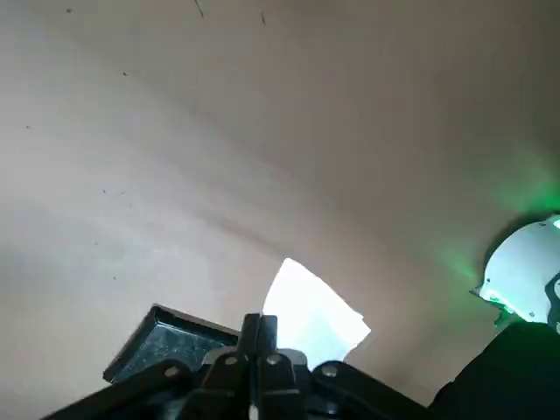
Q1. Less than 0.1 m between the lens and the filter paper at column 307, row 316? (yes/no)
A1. No.

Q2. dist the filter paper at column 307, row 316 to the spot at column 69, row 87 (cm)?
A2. 27.6

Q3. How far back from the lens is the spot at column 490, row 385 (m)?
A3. 0.692

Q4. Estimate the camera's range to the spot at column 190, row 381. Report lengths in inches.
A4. 4.1

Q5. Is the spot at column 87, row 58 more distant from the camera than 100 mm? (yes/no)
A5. Yes.

